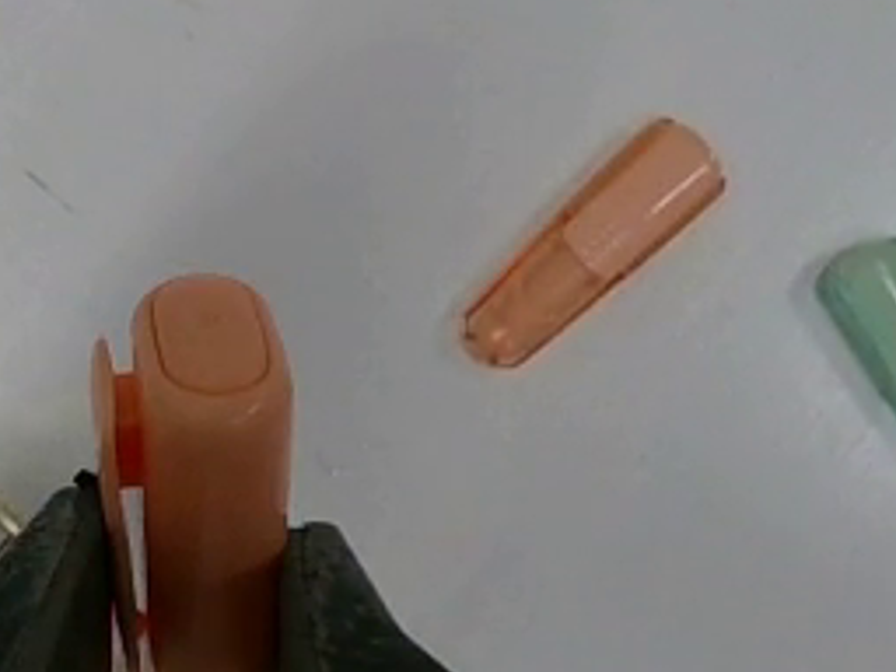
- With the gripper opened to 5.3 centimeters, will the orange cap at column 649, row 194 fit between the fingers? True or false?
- True
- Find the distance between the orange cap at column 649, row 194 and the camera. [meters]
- 0.370 meters
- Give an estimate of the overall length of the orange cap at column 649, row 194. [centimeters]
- 8.7 centimeters
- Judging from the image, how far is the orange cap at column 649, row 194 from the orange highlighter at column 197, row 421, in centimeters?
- 27.7 centimeters
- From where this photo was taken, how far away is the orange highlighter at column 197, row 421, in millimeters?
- 122 millimeters
